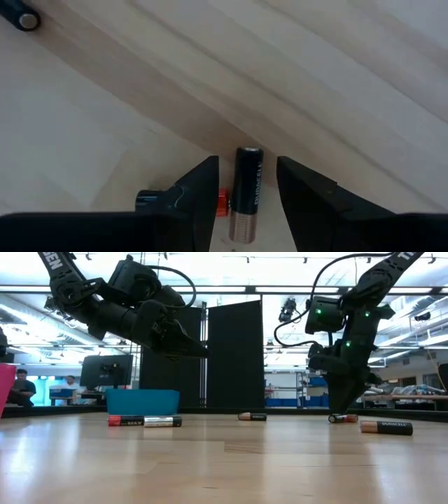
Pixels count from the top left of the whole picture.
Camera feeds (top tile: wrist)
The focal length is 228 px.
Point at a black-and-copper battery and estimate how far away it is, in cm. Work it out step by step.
Location: (247, 189)
Edge pixels: (232, 193), (259, 196)
Size in pixels = √((259 − 232)² + (196 − 193)²) = 27 px
Physical size ≈ 1.4 cm
Depth = focal length × physical size ÷ size in pixels = 228 × 1.4 ÷ 27 = 11.8 cm
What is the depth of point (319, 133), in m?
0.12
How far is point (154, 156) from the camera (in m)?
0.13
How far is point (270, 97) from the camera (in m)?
0.12
